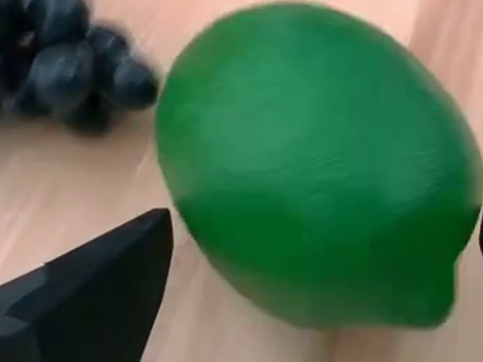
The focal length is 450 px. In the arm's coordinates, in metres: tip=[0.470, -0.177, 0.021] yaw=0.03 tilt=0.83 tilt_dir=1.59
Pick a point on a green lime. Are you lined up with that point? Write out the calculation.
Green lime: at (319, 162)
Where the gripper would land, going straight down: (324, 233)
Offset right in the image ≈ -0.004 m
Offset up in the image ≈ 0.002 m
Image right, in the arm's axes = (cos(yaw), sin(yaw)) = (cos(0.03), sin(0.03)) = (1.000, 0.030)
Image up, in the arm's axes = (-sin(yaw), cos(yaw)) = (-0.030, 1.000)
Move = offset right × image right + offset up × image up = -0.004 × (1.000, 0.030) + 0.002 × (-0.030, 1.000) = (-0.004, 0.002) m
New position = tip + move = (0.470, -0.177) + (-0.004, 0.002) = (0.466, -0.175) m
Length of the move = √((-0.004)² + 0.002²) = 0.004 m
Lined up (within 0.02 m)? 0.004 < 0.02, so yes
